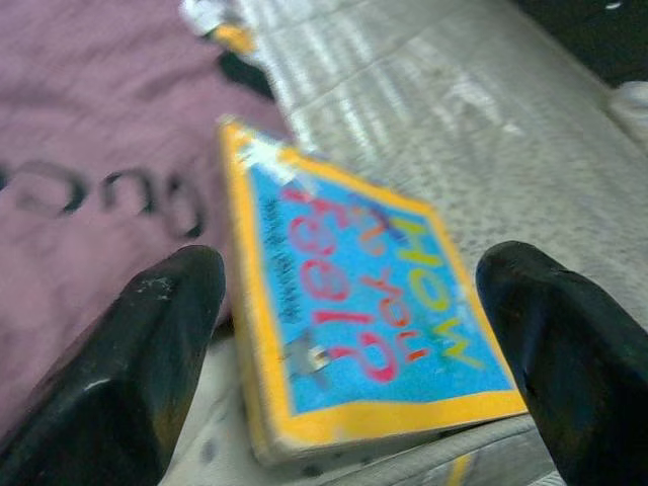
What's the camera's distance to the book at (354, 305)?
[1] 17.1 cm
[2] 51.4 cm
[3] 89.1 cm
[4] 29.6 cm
[1]
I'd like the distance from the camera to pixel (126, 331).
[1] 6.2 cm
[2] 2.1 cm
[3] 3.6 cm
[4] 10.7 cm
[1]
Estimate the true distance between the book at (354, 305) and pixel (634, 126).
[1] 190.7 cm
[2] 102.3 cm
[2]
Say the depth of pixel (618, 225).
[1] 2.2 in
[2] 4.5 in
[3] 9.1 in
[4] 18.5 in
[4]
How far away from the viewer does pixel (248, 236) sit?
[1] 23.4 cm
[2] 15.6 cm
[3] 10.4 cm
[2]
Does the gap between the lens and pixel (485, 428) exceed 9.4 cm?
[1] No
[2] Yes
[2]
